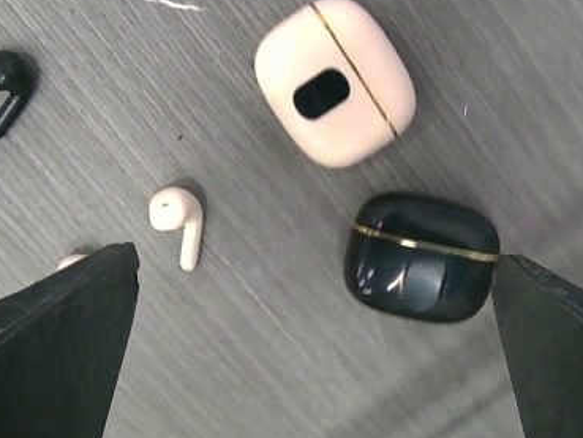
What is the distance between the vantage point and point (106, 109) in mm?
224

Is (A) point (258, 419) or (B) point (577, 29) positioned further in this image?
(A) point (258, 419)

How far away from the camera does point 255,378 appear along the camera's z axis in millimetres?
246

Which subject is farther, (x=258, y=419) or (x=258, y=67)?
(x=258, y=419)

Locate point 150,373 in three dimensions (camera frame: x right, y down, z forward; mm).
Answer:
(-54, 60, 246)

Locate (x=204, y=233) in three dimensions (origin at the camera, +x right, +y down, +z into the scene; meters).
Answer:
(-0.032, 0.005, 0.234)

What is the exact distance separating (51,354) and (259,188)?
0.428 ft

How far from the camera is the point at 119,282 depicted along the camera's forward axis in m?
0.140

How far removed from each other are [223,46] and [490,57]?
0.096 meters

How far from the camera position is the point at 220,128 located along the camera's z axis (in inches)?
8.85

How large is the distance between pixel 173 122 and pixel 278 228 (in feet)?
0.179

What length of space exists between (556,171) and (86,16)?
18.0 centimetres

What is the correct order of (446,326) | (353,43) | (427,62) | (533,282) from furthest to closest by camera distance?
(446,326) > (427,62) > (353,43) > (533,282)

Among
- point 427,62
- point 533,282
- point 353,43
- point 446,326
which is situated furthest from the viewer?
point 446,326

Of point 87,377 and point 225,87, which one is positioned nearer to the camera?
point 87,377

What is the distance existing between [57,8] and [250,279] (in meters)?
0.119

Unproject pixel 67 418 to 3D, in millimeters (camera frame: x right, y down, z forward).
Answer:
(-40, 36, 114)

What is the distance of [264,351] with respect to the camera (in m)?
0.243

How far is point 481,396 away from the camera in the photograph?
0.246 meters

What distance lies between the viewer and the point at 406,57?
218 millimetres

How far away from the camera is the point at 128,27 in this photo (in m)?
0.217

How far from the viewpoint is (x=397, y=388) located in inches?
9.68

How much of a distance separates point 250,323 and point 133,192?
0.066m
